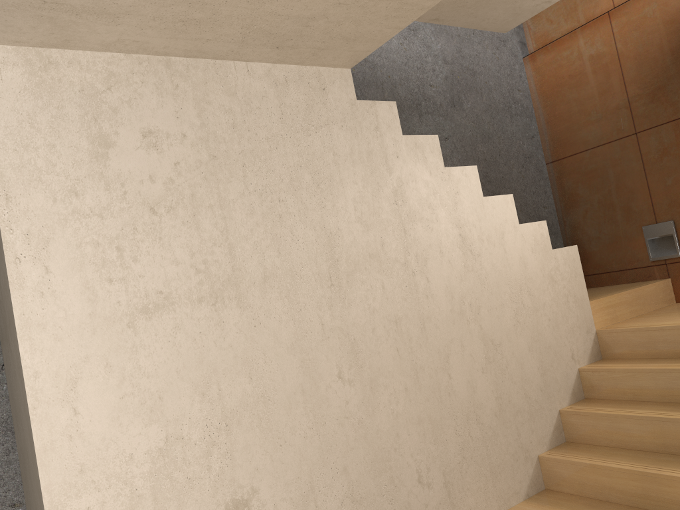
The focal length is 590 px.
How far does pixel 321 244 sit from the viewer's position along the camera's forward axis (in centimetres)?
265

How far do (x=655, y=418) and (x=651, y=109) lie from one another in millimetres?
2342

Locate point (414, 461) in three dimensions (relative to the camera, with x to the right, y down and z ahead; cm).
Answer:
(34, 96, 274)

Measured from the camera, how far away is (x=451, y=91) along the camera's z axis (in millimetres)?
4452

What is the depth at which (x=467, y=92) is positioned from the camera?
4.56 m

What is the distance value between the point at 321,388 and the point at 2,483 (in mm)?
1428

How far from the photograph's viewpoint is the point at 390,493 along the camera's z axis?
8.65 feet

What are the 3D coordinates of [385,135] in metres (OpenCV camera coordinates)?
(0.23, -0.60, 2.96)

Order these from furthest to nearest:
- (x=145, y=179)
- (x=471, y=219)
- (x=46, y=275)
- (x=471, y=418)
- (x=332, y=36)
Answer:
(x=471, y=219) → (x=471, y=418) → (x=332, y=36) → (x=145, y=179) → (x=46, y=275)

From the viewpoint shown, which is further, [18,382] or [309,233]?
[309,233]

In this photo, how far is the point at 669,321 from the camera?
3447 mm

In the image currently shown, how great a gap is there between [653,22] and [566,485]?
10.4 ft

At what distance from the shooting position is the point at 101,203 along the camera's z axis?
2.16 m

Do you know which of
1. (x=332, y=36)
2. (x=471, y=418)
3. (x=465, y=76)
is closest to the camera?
(x=332, y=36)

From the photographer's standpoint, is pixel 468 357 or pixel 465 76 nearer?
pixel 468 357

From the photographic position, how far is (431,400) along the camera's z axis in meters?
2.85

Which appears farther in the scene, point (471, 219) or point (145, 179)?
point (471, 219)

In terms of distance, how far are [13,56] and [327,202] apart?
1.34 meters

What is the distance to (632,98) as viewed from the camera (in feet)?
14.1

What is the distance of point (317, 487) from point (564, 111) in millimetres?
3662

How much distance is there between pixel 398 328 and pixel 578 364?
137 centimetres

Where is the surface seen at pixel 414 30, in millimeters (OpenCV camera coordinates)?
(546, -1652, 4340)

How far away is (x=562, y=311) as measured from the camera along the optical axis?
3501 millimetres
